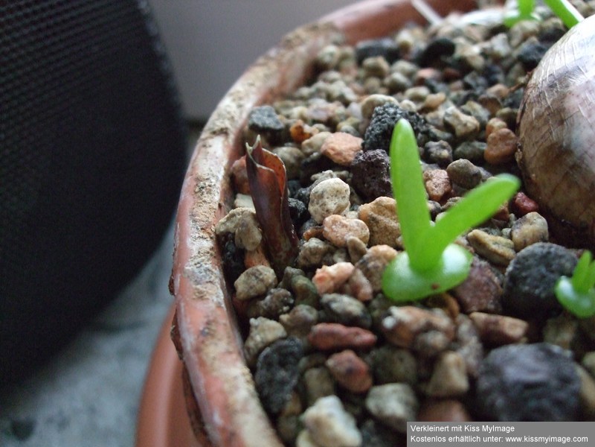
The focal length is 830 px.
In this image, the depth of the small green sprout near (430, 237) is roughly 10.0 cm.
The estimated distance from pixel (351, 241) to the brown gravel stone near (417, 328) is 1.7 cm.
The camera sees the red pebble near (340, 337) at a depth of 10.0 cm.
